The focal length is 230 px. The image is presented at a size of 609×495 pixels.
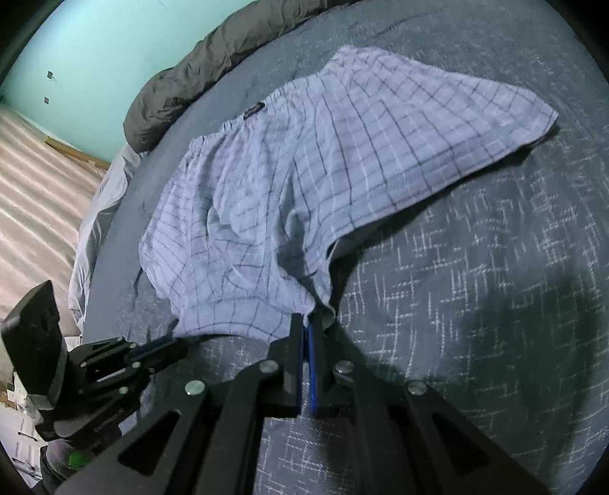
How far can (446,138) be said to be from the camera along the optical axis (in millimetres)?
102

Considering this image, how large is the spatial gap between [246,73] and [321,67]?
356 mm

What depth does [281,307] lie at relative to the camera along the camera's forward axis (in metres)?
0.131

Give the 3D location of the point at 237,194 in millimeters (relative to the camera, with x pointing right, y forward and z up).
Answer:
(-59, 198, 59)

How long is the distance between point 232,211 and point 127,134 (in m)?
1.095

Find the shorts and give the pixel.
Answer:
(342, 152)

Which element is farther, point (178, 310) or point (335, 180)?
point (178, 310)

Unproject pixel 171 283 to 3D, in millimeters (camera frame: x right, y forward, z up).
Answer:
(-143, 226, -25)

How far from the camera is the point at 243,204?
18.3 centimetres

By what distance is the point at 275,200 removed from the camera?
15.8 centimetres

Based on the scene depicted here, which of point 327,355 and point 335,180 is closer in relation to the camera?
point 327,355

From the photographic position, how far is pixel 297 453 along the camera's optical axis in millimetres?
95

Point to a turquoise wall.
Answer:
(95, 45)

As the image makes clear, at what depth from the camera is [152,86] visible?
68.1 cm

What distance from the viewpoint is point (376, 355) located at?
0.320 feet

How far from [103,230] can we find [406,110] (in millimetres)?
1261

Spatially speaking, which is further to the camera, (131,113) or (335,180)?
(131,113)

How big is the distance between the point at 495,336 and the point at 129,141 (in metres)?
1.287

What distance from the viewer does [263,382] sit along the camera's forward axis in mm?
71
